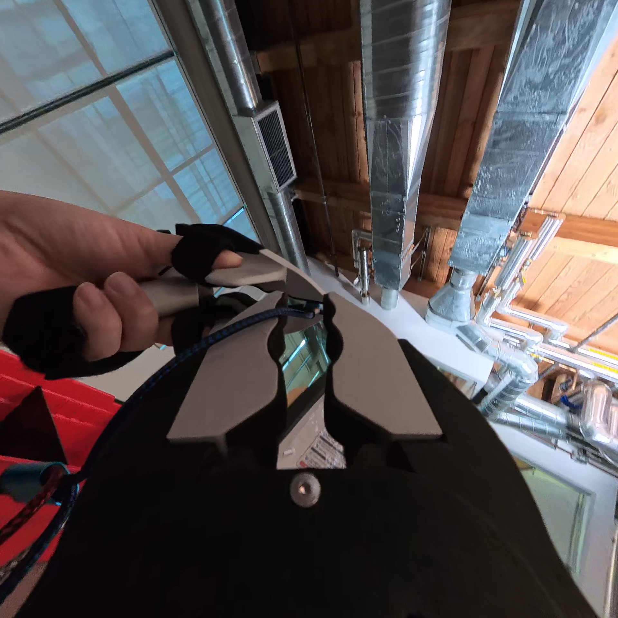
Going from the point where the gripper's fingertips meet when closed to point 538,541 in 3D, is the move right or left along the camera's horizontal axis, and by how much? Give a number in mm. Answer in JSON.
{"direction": "right", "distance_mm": 42}

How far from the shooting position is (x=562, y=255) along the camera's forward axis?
7.529 feet

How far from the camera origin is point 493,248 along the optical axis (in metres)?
1.95

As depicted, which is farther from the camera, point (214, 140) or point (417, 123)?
point (214, 140)

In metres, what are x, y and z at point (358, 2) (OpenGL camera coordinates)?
(0.255, 1.575, -1.331)

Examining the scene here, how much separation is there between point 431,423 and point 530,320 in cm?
319.2

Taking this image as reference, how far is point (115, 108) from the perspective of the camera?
216.2 cm

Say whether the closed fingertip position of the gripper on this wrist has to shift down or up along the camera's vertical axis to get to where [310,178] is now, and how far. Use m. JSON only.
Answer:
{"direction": "up", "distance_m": 1.647}

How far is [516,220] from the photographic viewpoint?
1807 mm

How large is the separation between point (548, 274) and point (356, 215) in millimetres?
2082

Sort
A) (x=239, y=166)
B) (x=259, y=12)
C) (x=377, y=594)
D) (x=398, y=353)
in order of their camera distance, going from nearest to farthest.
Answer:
(x=377, y=594) → (x=398, y=353) → (x=259, y=12) → (x=239, y=166)

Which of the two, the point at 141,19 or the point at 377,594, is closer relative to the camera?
the point at 377,594

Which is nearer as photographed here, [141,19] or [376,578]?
[376,578]

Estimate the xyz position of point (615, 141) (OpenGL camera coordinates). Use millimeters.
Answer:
(1936, 1057, -1639)

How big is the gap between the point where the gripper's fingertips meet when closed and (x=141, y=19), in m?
3.31

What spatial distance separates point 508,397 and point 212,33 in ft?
13.41

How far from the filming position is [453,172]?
2.32m

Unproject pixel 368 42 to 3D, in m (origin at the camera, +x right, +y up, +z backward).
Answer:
(0.325, 1.448, -1.410)

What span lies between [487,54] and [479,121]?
1.234ft

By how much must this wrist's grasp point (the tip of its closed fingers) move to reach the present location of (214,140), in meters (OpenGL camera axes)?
(-1.054, 1.875, -2.751)

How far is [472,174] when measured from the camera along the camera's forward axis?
2.24m

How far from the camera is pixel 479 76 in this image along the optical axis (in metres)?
1.78

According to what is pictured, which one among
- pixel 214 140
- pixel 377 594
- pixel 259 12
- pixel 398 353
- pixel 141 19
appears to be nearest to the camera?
pixel 377 594

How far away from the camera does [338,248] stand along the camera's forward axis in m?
4.13

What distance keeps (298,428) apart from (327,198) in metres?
2.92

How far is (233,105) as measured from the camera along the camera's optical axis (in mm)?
2221

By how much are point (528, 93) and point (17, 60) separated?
10.090ft
